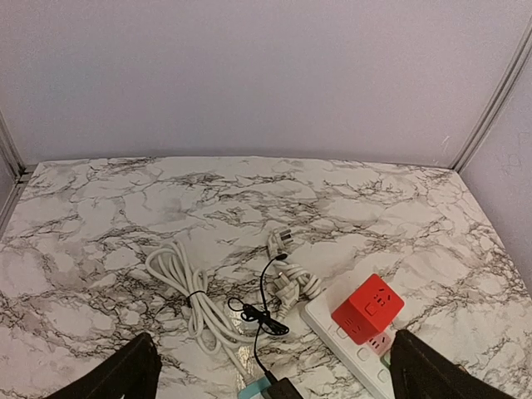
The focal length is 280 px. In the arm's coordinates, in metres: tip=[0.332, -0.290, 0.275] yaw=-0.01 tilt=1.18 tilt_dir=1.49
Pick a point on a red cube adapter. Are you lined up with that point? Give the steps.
Red cube adapter: at (364, 315)
Going straight down, the gripper lands at: (236, 394)
Gap right in the image: about 0.137 m
Gap up in the image: about 0.080 m
Image right, in the arm's axes = (cos(yaw), sin(yaw)) = (cos(-0.01), sin(-0.01)) = (1.000, -0.010)
Image up, in the arm's axes = (-sin(yaw), cos(yaw)) = (0.010, 1.000)
Move = gap right * image right + gap up * image up = 0.137 * (1.000, -0.010) + 0.080 * (0.010, 1.000) = (0.138, 0.079) m
New position = tip + move = (0.332, -0.290) + (0.138, 0.079) = (0.470, -0.211) m
Distance to move = sqrt(0.138^2 + 0.079^2) = 0.159 m
Lined up (within 0.02 m)? 0.159 >= 0.02, so no
